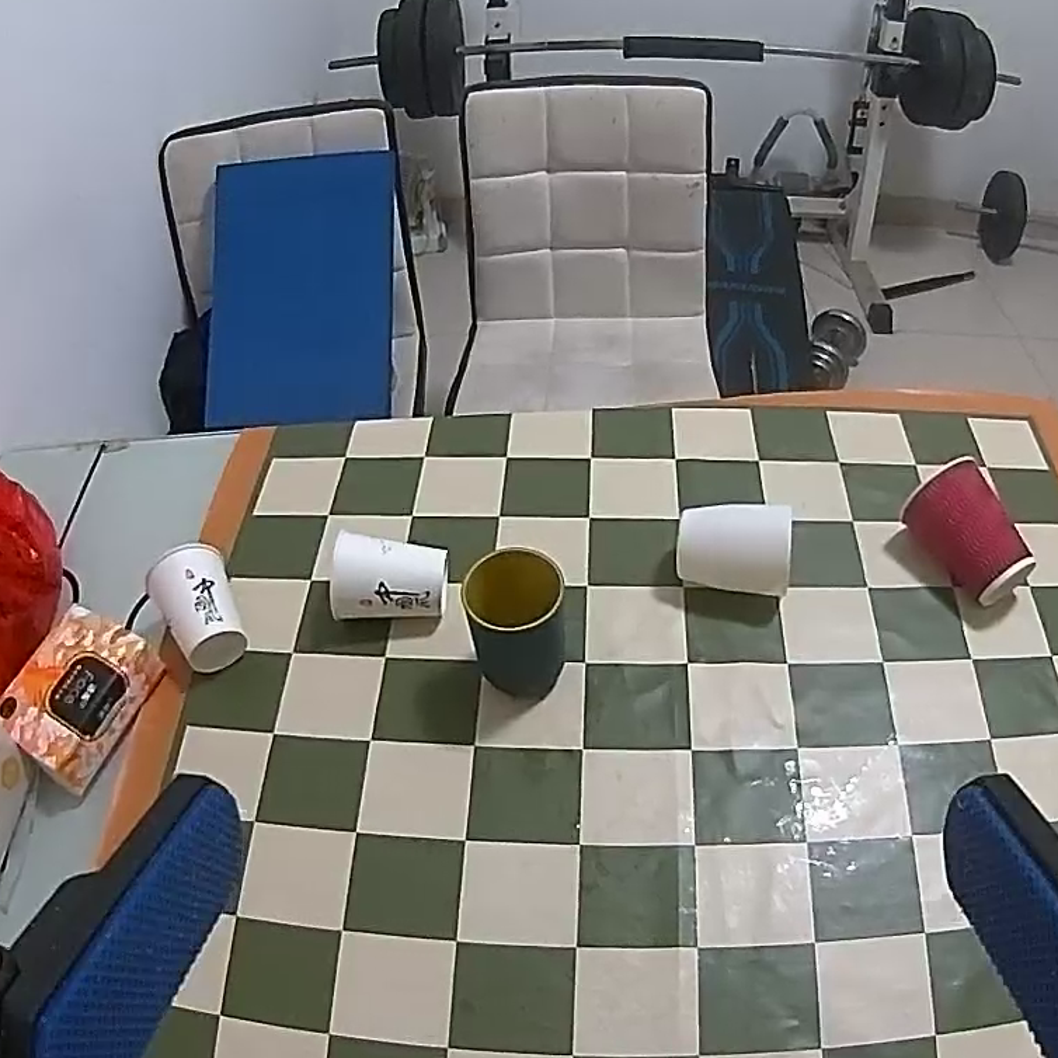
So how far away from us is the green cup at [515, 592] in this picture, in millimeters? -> Relative to the camera, the green cup at [515, 592] sits at a depth of 603 millimeters.
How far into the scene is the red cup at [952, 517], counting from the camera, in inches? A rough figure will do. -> The camera sees the red cup at [952, 517] at a depth of 26 inches.
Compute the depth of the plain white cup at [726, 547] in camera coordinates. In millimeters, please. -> Seen from the camera, the plain white cup at [726, 547] lies at a depth of 655 millimeters.
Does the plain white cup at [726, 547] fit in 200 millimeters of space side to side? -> yes
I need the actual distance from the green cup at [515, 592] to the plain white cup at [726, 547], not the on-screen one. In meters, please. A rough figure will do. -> The green cup at [515, 592] and the plain white cup at [726, 547] sit about 0.17 meters from each other.
